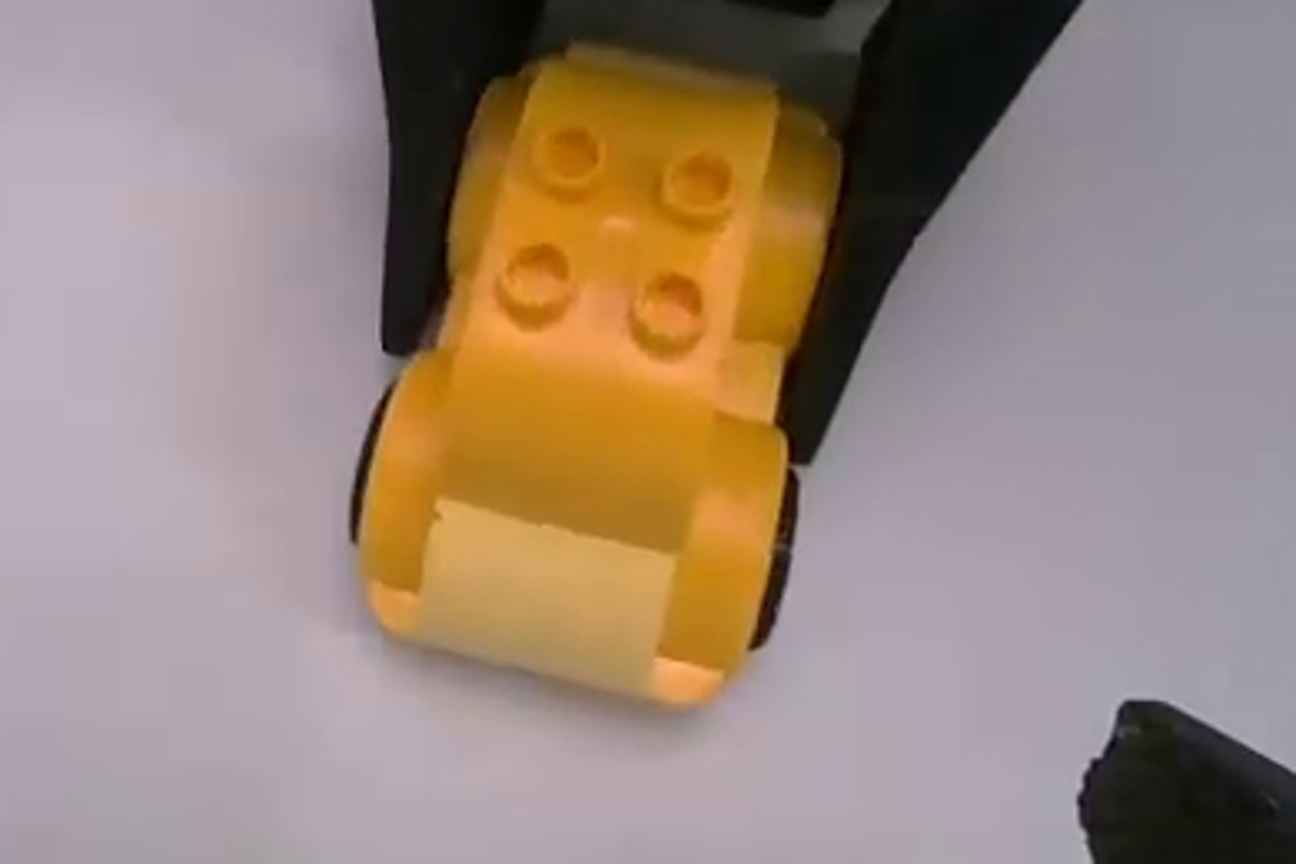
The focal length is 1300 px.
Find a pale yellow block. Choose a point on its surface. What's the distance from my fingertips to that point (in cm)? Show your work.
Where the fingertips would meet: pixel (470, 772), depth ~ 9.5 cm
Pale yellow block: pixel (536, 596), depth ~ 17.5 cm
Ahead = object depth - fingertip depth = 17.5 - 9.5 = 8.0 cm
Right of the fingertips ~ 0.9 cm
Down from the fingertips ~ 0.5 cm
Straight-line distance = sqrt(ahead**2 + right**2 + down**2) = sqrt(8.0**2 + 0.9**2 + 0.5**2) = 8.1 cm
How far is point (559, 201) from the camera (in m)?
0.17
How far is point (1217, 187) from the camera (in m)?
0.22
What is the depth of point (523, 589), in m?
0.17
